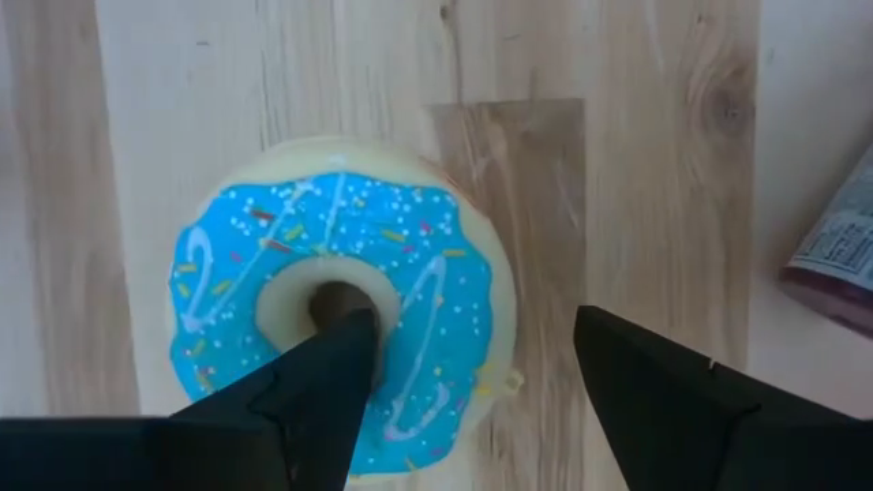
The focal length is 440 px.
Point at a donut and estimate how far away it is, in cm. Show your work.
Position in the image: (341, 212)
Edges: (189, 222), (509, 378)
Span in pixels = √((509 - 189)² + (378 - 222)²) = 356 px
Physical span ≈ 7.8 cm
Distance = focal length × physical span / span in pixels = 440 × 7.8 / 356 = 9.6 cm
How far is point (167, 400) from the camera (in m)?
0.129
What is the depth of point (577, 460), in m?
0.125
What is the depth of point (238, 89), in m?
0.119
